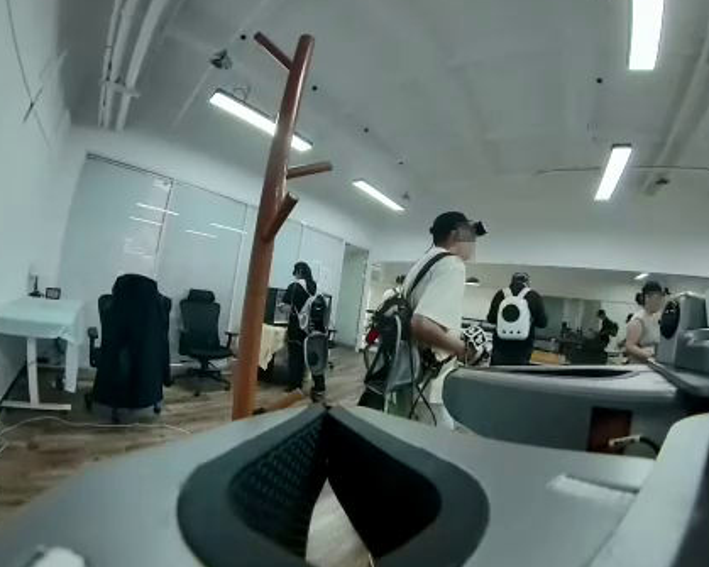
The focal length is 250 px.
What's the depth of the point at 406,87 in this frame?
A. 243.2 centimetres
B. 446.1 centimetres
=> A. 243.2 centimetres
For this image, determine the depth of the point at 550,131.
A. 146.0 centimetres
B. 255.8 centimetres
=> B. 255.8 centimetres
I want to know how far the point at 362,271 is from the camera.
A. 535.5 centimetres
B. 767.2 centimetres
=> A. 535.5 centimetres
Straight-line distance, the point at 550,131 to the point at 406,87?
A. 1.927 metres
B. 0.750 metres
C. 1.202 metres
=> A. 1.927 metres
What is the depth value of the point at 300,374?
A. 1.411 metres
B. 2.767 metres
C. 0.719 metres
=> B. 2.767 metres
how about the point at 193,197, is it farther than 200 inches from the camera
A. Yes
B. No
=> B. No
